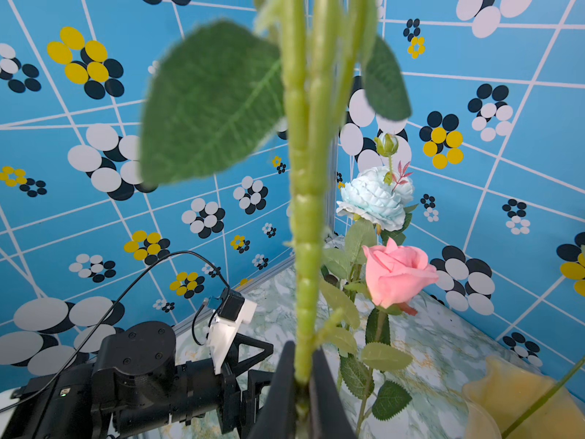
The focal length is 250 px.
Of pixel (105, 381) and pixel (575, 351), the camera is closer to pixel (105, 381).
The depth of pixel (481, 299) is 58.9 cm.
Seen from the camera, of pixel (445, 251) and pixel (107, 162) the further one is pixel (445, 251).
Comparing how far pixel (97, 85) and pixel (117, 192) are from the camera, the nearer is pixel (97, 85).
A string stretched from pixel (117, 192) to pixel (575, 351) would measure 96.3 cm.
